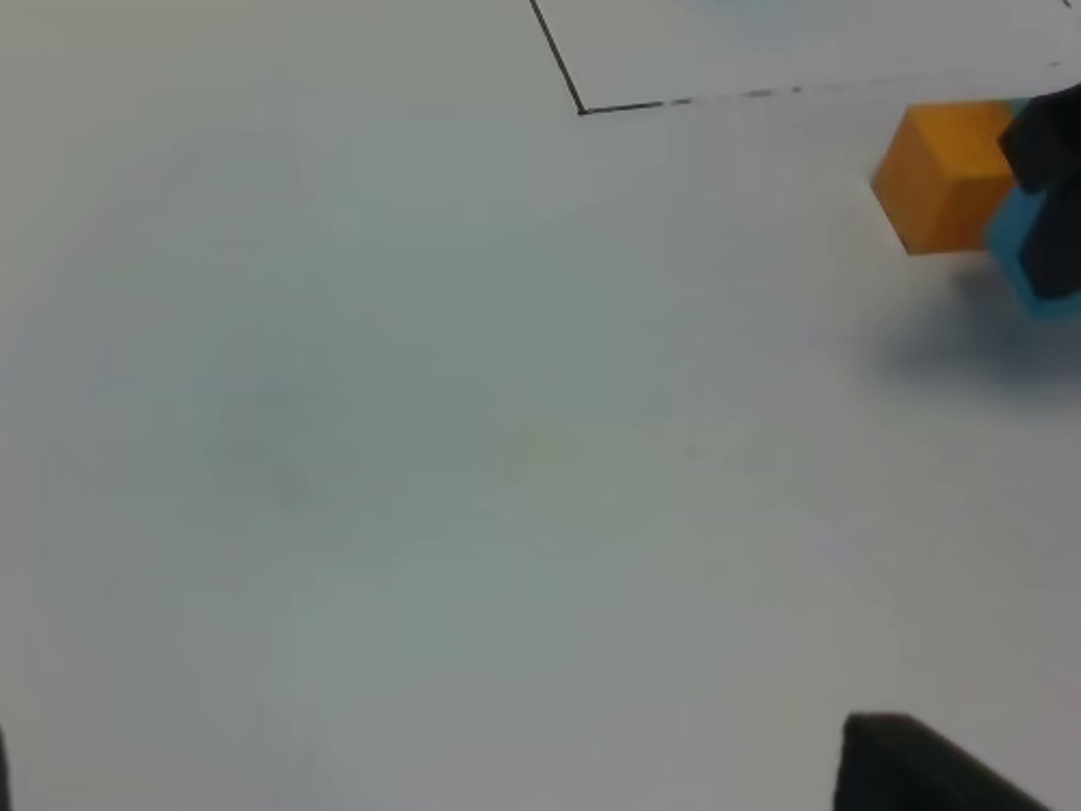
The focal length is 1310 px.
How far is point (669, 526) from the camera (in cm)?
41.5
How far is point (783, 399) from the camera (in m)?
0.450
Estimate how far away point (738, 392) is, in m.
0.451
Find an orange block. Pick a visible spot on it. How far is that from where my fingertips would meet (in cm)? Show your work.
Where the fingertips would meet: at (436, 758), depth: about 12.4 cm
Orange block: at (943, 180), depth: about 47.5 cm
Forward = object depth - fingertip depth = 47.5 - 12.4 = 35.1 cm
Right of the fingertips: about 19.2 cm
Down from the fingertips: about -12.3 cm
Straight-line distance = sqrt(forward^2 + right^2 + down^2) = sqrt(35.1^2 + 19.2^2 + (-12.3)^2) = 41.9 cm
